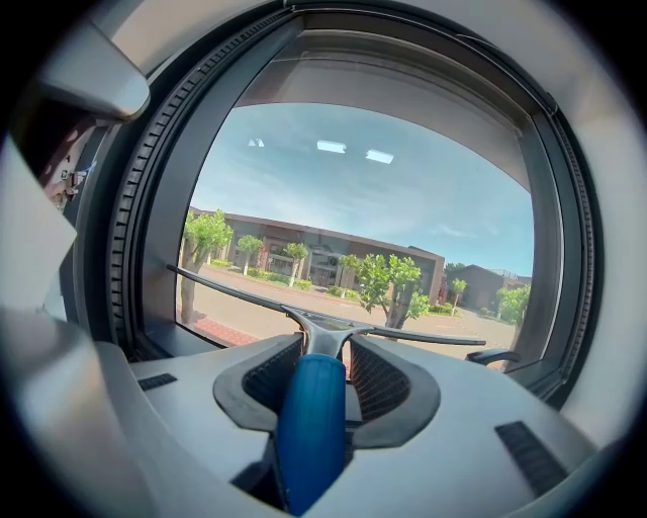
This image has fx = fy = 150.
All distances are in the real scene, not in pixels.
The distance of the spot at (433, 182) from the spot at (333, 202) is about 0.23 m.
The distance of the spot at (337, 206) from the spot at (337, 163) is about 0.10 m.
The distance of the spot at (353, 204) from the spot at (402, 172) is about 0.14 m.
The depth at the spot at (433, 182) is 0.28 m.
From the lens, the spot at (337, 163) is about 0.30 m away.
